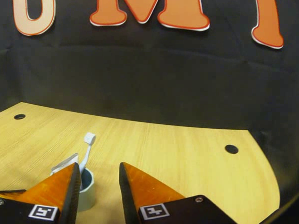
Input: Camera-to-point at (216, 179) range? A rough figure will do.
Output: 36 cm
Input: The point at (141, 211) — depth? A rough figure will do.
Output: 8 cm
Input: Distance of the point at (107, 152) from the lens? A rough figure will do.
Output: 42 cm
